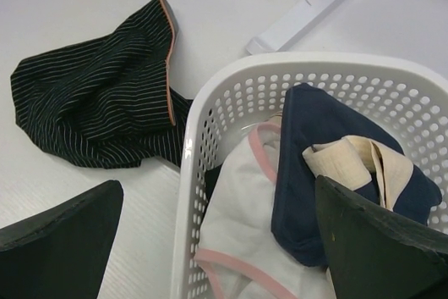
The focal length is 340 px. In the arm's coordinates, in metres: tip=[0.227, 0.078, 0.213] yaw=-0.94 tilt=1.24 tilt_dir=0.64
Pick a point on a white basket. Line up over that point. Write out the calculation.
White basket: pixel (422, 110)
Going straight down, the gripper lands at: (224, 218)
Gap right in the image ≈ 0.182 m
Gap up in the image ≈ 0.102 m
Image right, in the arm's axes = (cos(yaw), sin(yaw)) = (cos(-0.94), sin(-0.94)) = (0.590, -0.808)
Image up, in the arm's axes = (-sin(yaw), cos(yaw)) = (0.808, 0.590)
Move = gap right · image right + gap up · image up = 0.182 · (0.590, -0.808) + 0.102 · (0.808, 0.590) = (0.190, -0.087) m
Target = tip + move = (0.227, 0.078) + (0.190, -0.087) = (0.417, -0.009) m
Length of the move = √(0.190² + (-0.087)²) = 0.209 m
Lined up before the move (within 0.02 m)? 0.209 ≥ 0.02, so no
